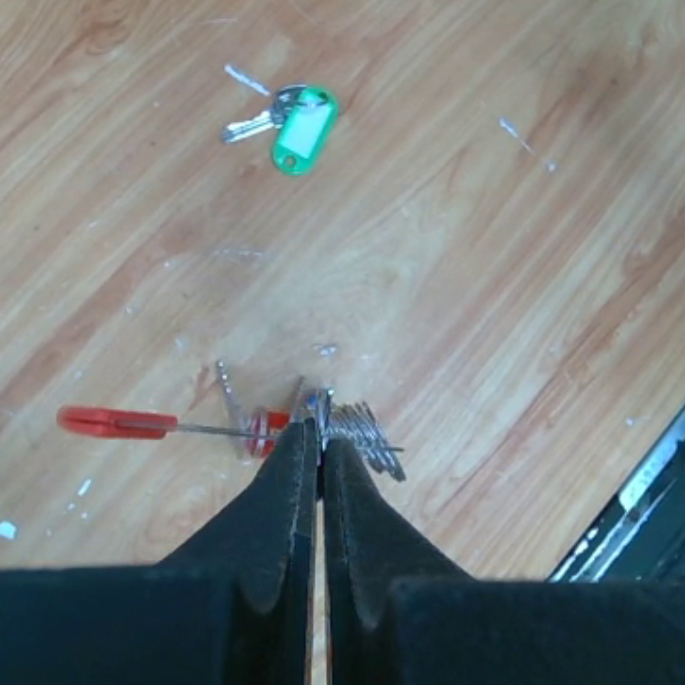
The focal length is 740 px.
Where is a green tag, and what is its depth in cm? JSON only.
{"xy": [308, 123], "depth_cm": 37.9}
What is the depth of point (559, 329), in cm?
40.1
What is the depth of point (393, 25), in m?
0.395
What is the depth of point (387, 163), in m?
0.390
